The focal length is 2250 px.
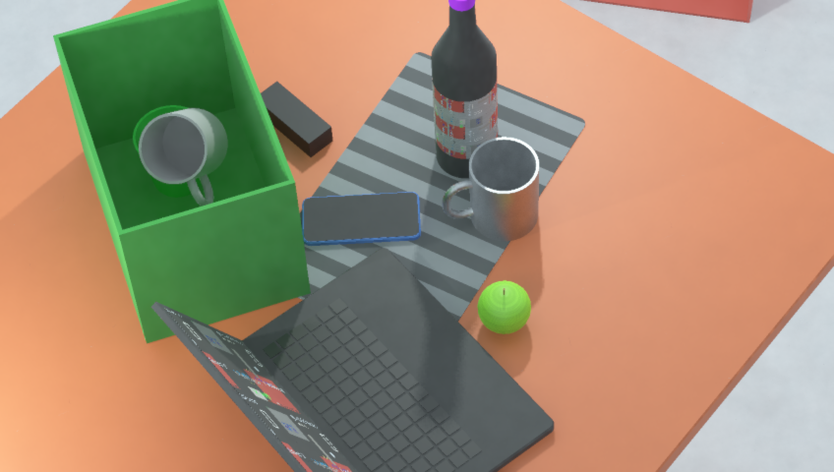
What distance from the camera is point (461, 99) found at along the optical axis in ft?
8.55

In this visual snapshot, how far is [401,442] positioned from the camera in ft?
8.24

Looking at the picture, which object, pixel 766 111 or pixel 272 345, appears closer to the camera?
pixel 272 345

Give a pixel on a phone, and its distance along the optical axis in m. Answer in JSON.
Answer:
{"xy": [361, 218], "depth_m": 2.694}

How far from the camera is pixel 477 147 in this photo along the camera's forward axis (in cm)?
268.4

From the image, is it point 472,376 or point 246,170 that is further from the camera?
point 246,170

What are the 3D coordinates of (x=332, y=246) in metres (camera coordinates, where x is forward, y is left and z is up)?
(2.683, 0.100, -0.012)

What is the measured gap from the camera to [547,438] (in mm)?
2524

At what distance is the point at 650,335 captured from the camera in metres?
2.60

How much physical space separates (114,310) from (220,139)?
9.42 inches

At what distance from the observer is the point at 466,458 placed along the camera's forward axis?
2496 mm

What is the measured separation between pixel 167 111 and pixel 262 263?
0.26 m

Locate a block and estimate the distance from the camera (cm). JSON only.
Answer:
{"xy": [296, 120], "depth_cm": 275.9}

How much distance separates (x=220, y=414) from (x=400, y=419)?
8.13 inches

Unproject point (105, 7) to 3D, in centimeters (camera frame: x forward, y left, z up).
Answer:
(398.5, 55.0, 40.4)

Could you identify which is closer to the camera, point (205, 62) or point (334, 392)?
point (334, 392)

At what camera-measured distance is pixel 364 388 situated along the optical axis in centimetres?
255.3

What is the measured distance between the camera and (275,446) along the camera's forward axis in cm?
232.2

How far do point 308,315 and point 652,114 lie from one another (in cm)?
50.9
